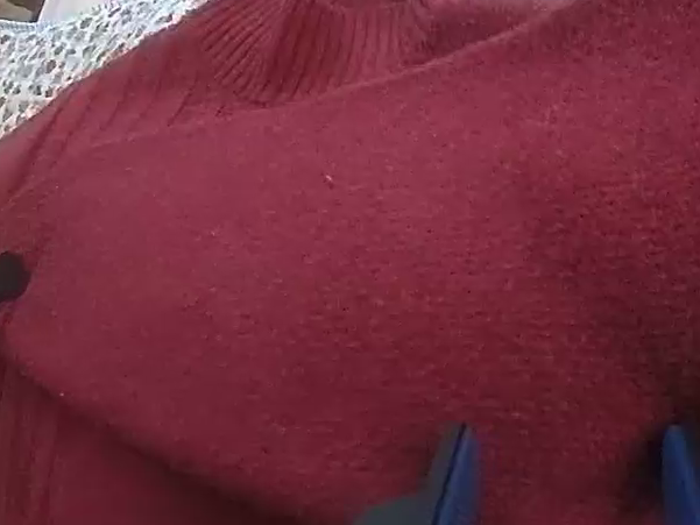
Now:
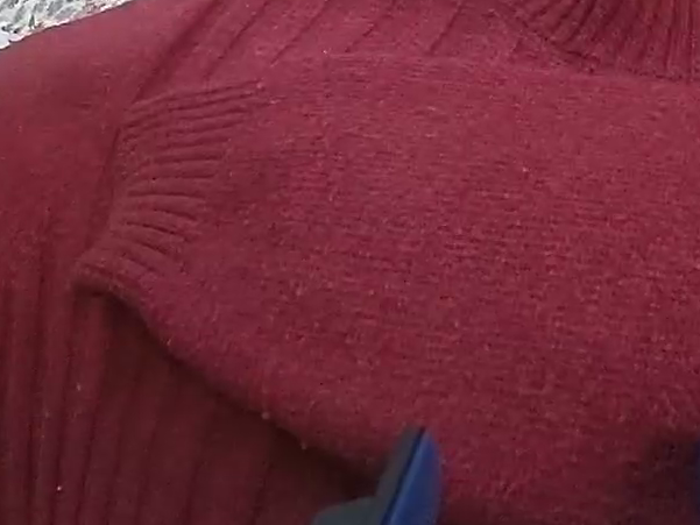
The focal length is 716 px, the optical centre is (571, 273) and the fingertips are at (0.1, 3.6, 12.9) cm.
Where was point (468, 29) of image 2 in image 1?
[195, 102]
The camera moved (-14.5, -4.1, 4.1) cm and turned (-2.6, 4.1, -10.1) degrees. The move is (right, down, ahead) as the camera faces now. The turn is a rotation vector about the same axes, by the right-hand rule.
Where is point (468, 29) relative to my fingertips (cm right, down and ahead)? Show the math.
In image 1: (195, 102)
Lens distortion: too large to triangulate
Depth ≈ 23.9 cm
Right of the camera ≈ -3.6 cm
Down from the camera ≈ -8.6 cm
From the fingertips = (right, down, depth) − fingertips = (-3.6, -8.6, 23.9) − (0.1, 3.6, 12.9) = (-3.7, -12.2, 11.0) cm
Would closing now pinch that exact spot? no
